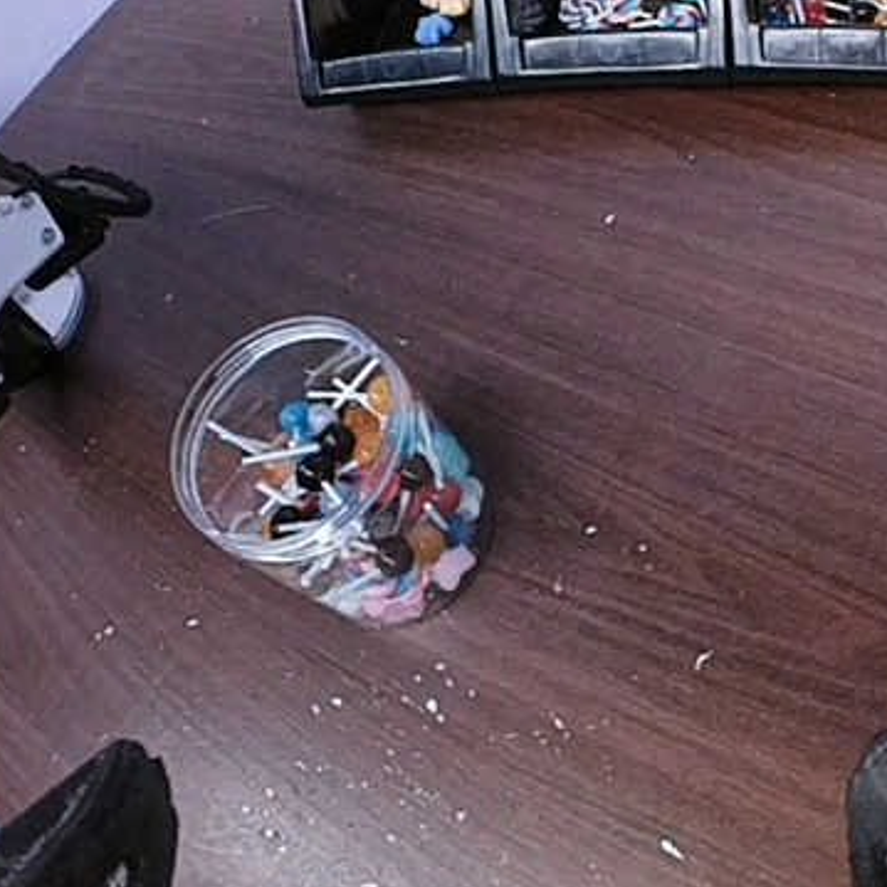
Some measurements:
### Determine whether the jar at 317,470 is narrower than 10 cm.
yes

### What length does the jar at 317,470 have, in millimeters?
Probably 125 mm.

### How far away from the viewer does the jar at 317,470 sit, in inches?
11.3 in or so.

